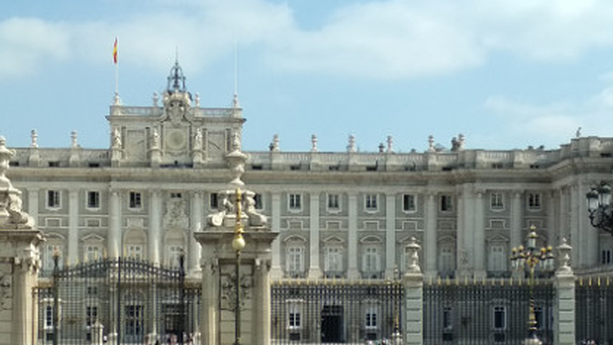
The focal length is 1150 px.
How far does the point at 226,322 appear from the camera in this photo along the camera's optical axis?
28059 millimetres

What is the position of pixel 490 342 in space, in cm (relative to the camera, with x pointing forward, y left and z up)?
(7062, -1138, -1052)

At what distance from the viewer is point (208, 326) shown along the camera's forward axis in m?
27.8

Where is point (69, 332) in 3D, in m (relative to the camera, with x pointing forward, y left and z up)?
(71.55, 14.81, -10.01)

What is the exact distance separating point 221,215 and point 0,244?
5.34 meters

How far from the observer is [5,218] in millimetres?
27819

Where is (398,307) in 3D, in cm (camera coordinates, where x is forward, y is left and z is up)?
(3172, -255, -375)

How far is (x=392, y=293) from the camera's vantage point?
3132 centimetres

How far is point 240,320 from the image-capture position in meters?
27.8

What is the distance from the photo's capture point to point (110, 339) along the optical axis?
240 ft

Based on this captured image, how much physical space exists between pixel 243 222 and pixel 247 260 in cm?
99

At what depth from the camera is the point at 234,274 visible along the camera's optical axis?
91.3 ft

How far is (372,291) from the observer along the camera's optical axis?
109 ft

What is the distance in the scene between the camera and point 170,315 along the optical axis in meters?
67.8
